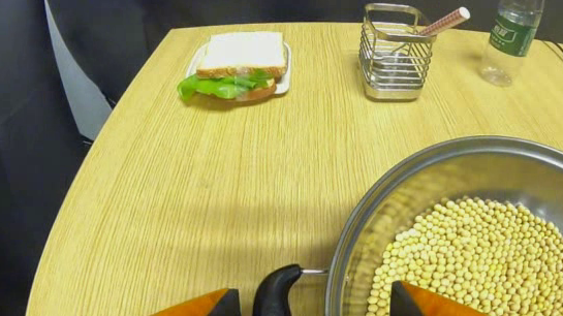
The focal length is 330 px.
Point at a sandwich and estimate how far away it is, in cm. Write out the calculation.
Location: (241, 66)
Endpoints: (196, 66), (286, 66)
Size in the image = 286 − 196 = 90 px
Real size ≈ 9.3 cm
Depth = focal length × real size / size in the image = 330 × 9.3 / 90 = 34.1 cm
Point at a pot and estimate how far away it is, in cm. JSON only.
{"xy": [507, 169], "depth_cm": 21.2}
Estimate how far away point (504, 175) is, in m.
0.22
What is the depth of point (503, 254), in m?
0.20
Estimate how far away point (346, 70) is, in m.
0.39
